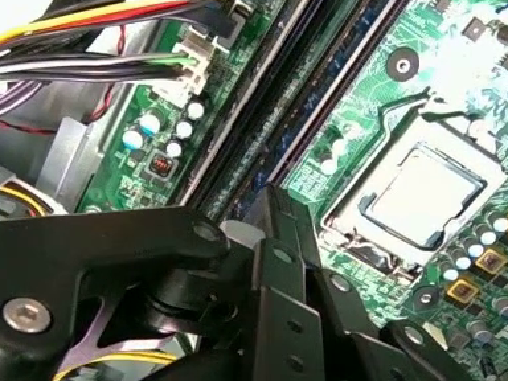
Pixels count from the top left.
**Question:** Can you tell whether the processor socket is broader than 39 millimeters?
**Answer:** Yes

